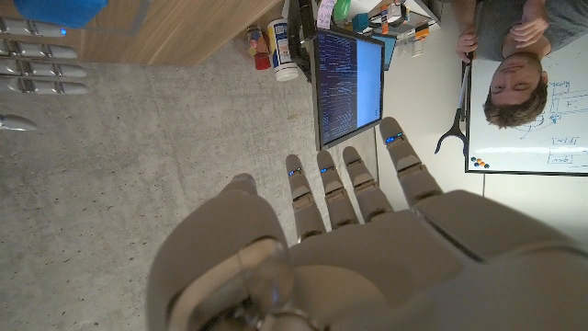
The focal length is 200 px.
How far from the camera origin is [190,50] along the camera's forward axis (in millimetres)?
661

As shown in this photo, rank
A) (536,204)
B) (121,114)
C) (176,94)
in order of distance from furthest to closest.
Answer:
1. (536,204)
2. (176,94)
3. (121,114)

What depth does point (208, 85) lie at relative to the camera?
0.876 meters

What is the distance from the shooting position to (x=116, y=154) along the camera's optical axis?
2.195ft

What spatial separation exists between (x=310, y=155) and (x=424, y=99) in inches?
47.91

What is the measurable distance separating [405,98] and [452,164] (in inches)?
26.95

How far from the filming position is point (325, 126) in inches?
28.85

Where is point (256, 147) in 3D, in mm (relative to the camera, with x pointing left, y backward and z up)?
(202, -1078, 137)

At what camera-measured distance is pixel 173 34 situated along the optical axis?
546 mm

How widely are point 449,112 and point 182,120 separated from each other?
6.579 ft

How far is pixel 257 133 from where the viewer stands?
107.8 cm

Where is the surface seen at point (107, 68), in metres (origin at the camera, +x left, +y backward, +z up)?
(0.596, -0.649, 0.314)

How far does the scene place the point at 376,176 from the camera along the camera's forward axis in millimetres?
2287

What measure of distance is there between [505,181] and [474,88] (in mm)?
782

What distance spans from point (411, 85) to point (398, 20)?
972 mm

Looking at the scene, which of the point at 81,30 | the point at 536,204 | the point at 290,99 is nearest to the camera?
the point at 81,30

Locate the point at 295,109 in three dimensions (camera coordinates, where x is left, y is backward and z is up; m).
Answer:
(-0.002, -1.280, 0.380)

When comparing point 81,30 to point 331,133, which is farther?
point 331,133

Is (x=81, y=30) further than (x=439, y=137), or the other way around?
(x=439, y=137)

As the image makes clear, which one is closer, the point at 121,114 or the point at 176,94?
the point at 121,114

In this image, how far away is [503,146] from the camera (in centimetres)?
140.2

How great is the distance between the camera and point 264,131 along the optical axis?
1110 millimetres

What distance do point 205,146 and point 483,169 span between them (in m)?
1.896
